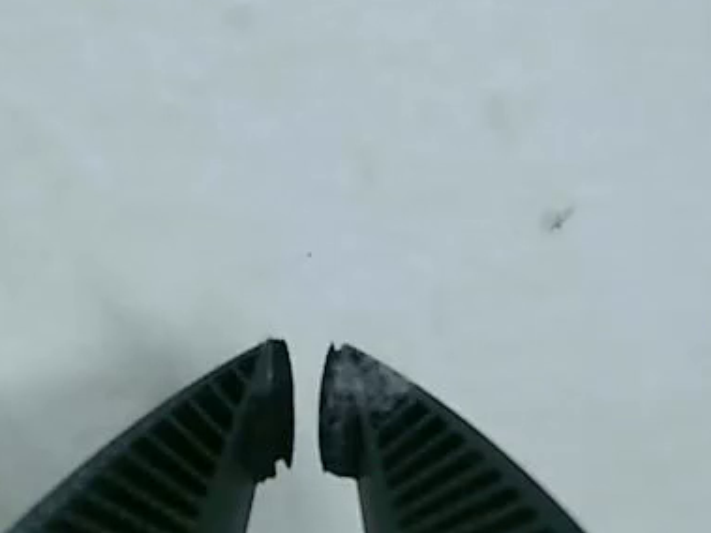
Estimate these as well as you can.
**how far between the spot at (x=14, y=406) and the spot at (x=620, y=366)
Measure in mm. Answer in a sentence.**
The distance separating the spot at (x=14, y=406) and the spot at (x=620, y=366) is roughly 121 mm.

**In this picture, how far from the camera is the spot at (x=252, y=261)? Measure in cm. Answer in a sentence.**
The depth of the spot at (x=252, y=261) is 15.6 cm.

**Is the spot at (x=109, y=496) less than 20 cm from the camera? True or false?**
True

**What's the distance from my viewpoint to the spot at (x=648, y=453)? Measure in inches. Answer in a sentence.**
Along the camera's viewing axis, the spot at (x=648, y=453) is 7.3 in out.

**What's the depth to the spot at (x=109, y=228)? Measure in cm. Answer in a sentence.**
The estimated depth of the spot at (x=109, y=228) from the camera is 14.8 cm.

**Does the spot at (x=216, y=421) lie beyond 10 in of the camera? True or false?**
False

